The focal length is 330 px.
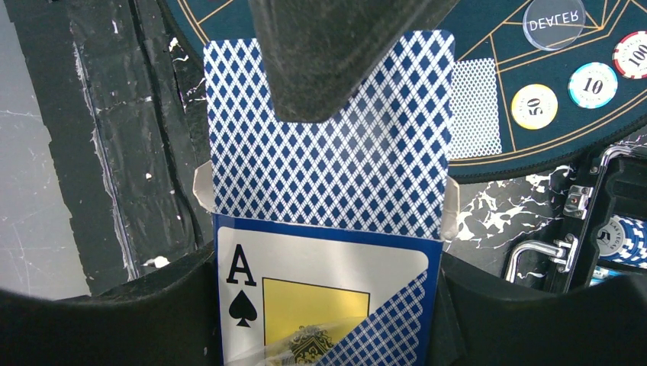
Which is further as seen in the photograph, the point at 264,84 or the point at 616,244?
the point at 616,244

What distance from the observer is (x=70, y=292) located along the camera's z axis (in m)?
0.351

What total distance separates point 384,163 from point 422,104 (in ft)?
0.052

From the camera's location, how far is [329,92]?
69 millimetres

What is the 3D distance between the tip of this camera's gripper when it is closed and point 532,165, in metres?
0.250

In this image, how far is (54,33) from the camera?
1.077 feet

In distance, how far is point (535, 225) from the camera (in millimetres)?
312

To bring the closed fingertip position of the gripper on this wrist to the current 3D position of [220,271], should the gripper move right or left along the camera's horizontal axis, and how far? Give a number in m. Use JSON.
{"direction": "left", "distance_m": 0.029}

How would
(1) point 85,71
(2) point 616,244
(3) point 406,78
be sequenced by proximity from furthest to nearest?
(1) point 85,71 > (2) point 616,244 > (3) point 406,78

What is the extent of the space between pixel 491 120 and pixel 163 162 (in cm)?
32.1

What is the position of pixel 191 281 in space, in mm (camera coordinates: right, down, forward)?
(-34, 24, 84)

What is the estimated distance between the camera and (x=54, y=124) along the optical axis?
33.6 cm

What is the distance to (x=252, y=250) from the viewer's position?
0.093m

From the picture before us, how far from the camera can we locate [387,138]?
7.9 cm

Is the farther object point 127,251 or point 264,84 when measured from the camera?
point 127,251

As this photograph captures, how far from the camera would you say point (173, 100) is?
33.0cm

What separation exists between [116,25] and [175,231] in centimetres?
21.5

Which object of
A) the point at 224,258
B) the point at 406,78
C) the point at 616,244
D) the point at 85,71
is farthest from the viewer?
the point at 85,71

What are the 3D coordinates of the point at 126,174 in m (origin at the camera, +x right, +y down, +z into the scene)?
(-0.204, -0.012, 0.338)

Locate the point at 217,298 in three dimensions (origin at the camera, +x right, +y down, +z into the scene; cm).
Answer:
(-3.2, 3.3, 9.8)

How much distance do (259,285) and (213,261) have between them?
0.016 metres

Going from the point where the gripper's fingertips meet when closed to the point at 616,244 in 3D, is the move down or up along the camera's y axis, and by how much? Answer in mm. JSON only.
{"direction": "down", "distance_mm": 29}

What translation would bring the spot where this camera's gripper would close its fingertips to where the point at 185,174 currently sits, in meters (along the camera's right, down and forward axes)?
(-0.140, -0.031, 0.187)

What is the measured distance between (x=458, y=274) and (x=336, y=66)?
0.059m

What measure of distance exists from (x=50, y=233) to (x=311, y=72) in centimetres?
40.8

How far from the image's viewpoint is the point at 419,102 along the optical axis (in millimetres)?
76
